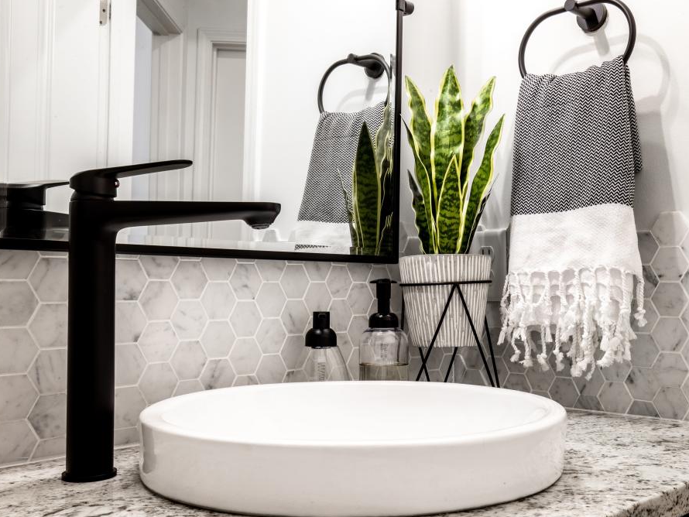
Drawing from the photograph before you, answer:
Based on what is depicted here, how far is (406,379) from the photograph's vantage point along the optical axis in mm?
1038

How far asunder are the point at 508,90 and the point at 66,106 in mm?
828

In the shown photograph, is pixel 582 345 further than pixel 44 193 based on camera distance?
Yes

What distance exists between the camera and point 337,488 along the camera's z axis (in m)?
0.52

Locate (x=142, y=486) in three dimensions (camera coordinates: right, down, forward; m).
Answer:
(-0.19, 0.22, 0.62)

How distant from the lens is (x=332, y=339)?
988mm

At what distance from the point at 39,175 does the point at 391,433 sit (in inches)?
21.5

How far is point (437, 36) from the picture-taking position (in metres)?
1.34

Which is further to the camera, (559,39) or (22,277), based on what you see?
(559,39)

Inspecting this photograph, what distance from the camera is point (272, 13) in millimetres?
1020

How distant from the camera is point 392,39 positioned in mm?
1232

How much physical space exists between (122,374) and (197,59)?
0.45 metres

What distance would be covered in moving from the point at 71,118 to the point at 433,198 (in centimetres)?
60

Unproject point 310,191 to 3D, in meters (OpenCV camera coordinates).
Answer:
(-0.06, -0.11, 1.06)

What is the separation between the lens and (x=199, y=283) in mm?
917

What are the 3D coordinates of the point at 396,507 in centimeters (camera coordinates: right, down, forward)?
(4, 20, 53)

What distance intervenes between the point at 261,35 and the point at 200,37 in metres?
0.12

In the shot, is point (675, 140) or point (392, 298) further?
point (392, 298)

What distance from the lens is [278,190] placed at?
1014 millimetres

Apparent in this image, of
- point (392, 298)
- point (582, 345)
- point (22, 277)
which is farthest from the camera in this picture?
point (392, 298)

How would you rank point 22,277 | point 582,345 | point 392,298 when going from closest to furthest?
1. point 22,277
2. point 582,345
3. point 392,298

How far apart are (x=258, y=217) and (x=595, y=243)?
59 cm

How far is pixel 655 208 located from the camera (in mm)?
1053
